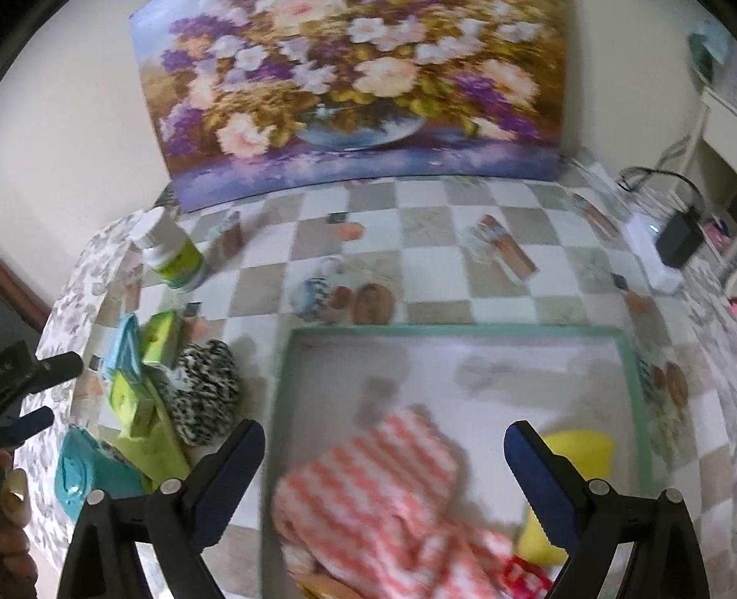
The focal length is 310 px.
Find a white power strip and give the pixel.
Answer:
(647, 253)

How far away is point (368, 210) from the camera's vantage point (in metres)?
0.364

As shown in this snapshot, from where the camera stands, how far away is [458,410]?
218 mm

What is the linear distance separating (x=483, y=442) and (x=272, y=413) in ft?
0.527

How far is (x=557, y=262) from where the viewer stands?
0.941 feet

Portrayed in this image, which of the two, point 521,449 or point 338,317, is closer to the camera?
point 521,449

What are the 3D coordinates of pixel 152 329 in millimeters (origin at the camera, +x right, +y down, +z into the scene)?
(-243, 26, 281)

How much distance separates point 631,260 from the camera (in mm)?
281

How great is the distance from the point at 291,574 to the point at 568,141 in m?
0.686

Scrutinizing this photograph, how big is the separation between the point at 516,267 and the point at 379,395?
0.190 metres

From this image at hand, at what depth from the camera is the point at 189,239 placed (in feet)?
1.023

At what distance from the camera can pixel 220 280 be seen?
0.336m

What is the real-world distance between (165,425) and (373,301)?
9.38 inches

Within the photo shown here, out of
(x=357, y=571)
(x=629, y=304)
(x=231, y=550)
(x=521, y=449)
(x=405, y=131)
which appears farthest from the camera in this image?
(x=405, y=131)

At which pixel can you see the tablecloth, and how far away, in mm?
[425,261], 307 mm

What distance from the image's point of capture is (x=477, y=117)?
1.103 ft

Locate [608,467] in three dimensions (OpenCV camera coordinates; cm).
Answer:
(17.1, 11.3, 14.2)

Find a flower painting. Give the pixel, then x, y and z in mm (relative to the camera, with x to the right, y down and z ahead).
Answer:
(355, 87), at (-19, -271, 323)

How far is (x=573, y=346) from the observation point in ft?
0.756

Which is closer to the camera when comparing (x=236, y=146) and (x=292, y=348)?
(x=292, y=348)

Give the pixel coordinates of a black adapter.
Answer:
(678,236)
